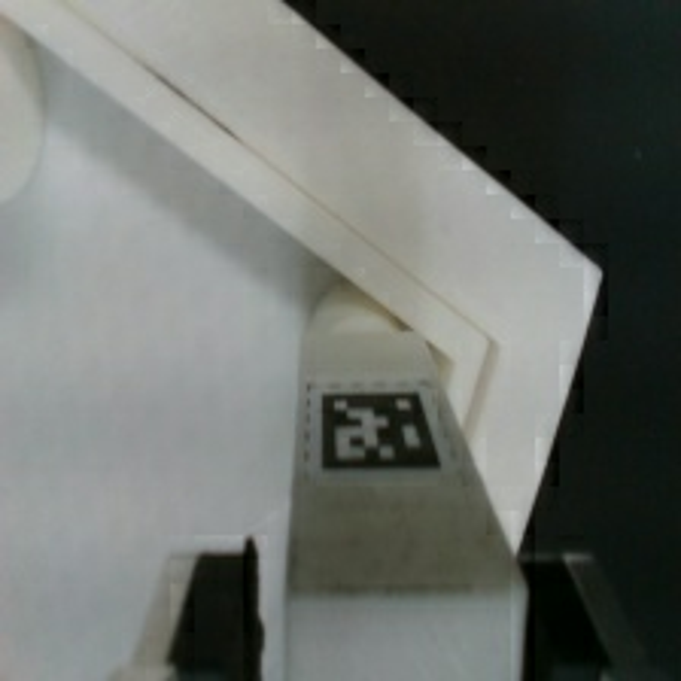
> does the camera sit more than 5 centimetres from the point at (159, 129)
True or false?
true
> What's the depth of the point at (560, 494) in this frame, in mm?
The point at (560, 494) sits about 164 millimetres away.
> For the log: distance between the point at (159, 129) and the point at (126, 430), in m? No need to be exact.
They're about 0.07 metres apart.
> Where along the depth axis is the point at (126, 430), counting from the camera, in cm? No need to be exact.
Roughly 15 centimetres.
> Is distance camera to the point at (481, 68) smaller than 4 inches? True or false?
false
